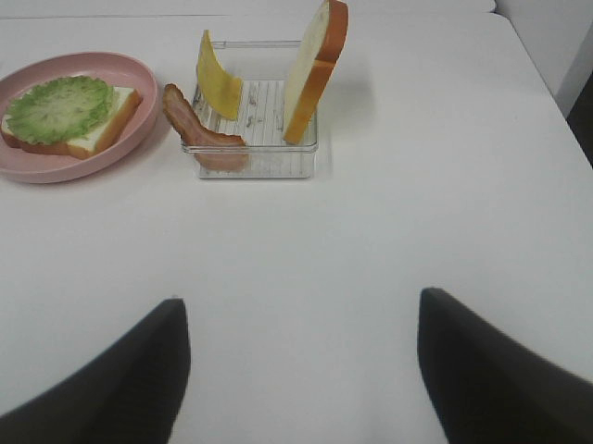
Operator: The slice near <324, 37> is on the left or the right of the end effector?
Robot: With the gripper as reference, the slice near <324, 37> sits to the right.
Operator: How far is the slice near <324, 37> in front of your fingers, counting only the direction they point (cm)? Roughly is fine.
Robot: The remaining forward travel before the fingers are even with the slice near <324, 37> is 32cm.
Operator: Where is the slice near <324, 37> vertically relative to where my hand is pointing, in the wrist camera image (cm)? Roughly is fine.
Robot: The up/down move of the end effector in its own frame that lines it up with the slice near <324, 37> is 6cm up.
